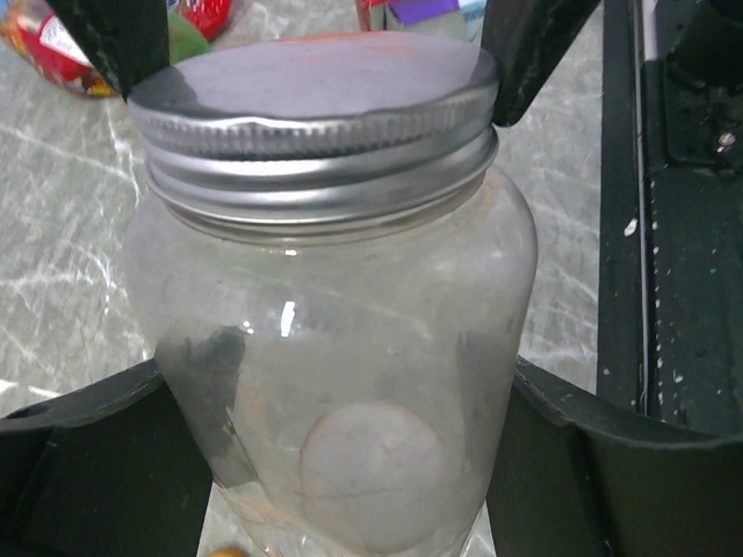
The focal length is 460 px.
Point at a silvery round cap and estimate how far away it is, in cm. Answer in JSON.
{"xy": [318, 130], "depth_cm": 4.6}
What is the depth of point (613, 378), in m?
0.291
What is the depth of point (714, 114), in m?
0.355
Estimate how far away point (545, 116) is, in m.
0.384
